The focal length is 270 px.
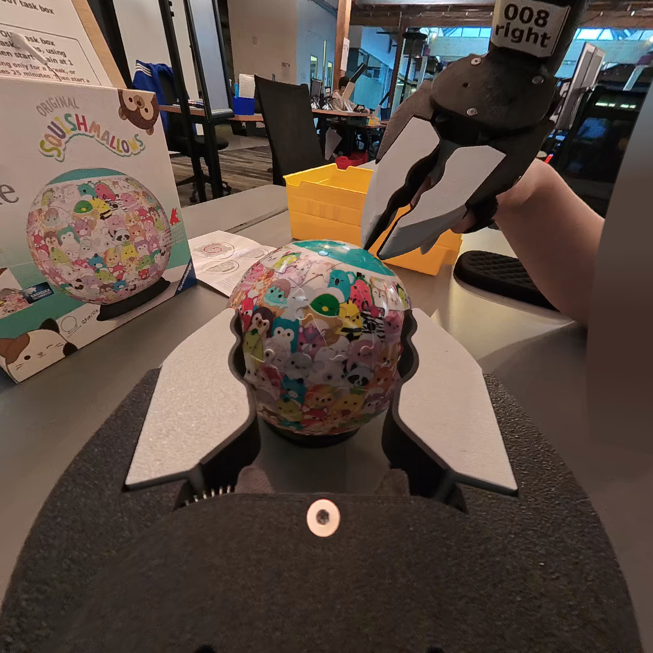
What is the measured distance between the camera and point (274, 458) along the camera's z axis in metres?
0.189

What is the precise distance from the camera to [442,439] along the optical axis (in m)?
0.068

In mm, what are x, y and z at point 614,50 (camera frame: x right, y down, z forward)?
(5029, -4810, 4780)

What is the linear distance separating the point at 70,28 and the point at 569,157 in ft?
6.687

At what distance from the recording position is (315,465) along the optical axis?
7.42 inches

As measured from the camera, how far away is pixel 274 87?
1.186 metres

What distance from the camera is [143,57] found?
390.5 cm

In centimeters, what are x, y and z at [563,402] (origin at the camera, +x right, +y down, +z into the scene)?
(21.9, 7.0, 25.3)

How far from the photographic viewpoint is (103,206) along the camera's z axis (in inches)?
9.17

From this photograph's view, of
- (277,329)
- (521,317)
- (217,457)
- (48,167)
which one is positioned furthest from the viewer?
(521,317)

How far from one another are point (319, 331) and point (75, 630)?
103 millimetres

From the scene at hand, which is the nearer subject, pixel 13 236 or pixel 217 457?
pixel 217 457

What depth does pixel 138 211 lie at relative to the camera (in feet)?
0.855

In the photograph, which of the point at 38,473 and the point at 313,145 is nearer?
the point at 38,473

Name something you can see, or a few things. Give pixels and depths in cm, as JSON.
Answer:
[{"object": "grey counter", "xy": [88, 406], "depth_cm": 20.8}, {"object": "puzzle box", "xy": [88, 219], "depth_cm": 22.6}, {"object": "instruction sheet", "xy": [222, 257], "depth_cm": 41.8}, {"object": "yellow bin", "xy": [328, 201], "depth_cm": 43.6}]

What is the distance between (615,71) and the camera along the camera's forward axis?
4.755 m

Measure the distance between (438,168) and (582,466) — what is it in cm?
24.7

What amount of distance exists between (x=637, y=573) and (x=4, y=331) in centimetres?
43.8
